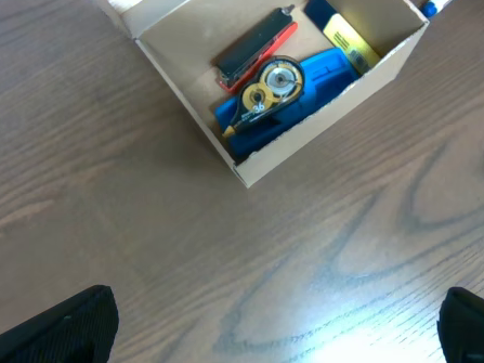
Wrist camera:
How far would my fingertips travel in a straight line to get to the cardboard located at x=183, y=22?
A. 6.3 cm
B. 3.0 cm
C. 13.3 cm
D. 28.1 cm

D

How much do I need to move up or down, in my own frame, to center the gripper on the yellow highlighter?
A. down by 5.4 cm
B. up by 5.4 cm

B

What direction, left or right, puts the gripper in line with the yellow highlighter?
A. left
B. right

B

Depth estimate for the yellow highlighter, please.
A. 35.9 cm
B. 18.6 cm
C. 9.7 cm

A

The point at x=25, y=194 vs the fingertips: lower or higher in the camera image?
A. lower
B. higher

B

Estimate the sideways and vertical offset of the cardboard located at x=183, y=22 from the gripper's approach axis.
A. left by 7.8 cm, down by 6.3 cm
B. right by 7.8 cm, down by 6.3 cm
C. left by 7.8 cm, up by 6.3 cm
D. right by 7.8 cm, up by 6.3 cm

C

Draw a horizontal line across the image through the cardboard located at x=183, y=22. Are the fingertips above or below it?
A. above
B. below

B

